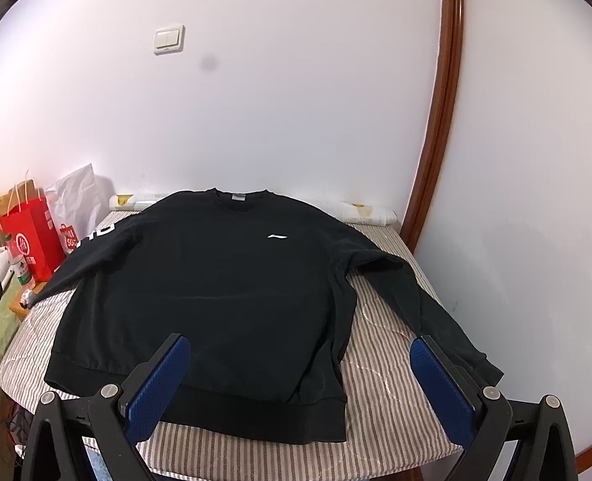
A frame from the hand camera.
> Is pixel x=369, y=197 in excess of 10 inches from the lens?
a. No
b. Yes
b
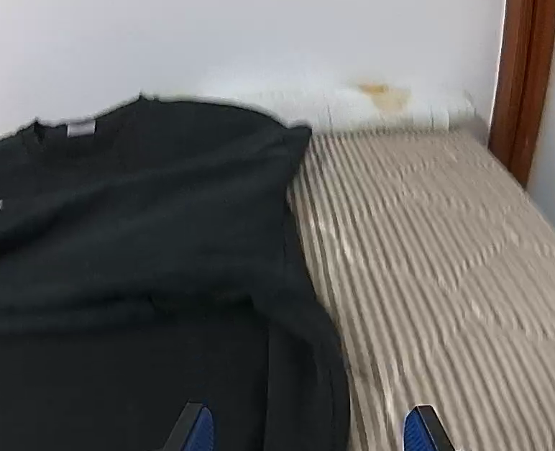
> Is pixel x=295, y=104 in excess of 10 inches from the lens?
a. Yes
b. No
a
